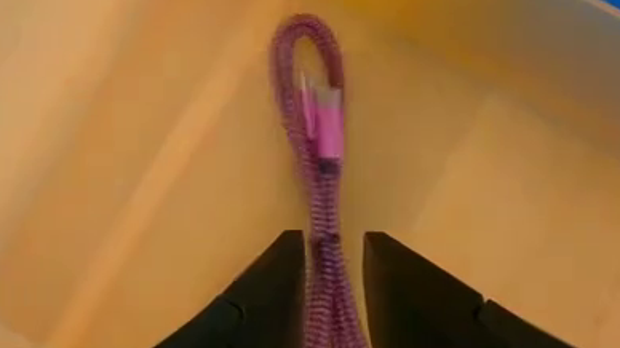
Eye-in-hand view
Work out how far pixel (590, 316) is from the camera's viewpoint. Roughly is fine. 0.19 m
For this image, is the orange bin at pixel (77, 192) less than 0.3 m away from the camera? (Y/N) Y
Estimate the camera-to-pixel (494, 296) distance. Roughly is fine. 0.19 m
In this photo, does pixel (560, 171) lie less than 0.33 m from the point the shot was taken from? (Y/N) Y
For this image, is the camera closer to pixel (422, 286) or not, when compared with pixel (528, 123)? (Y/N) Y
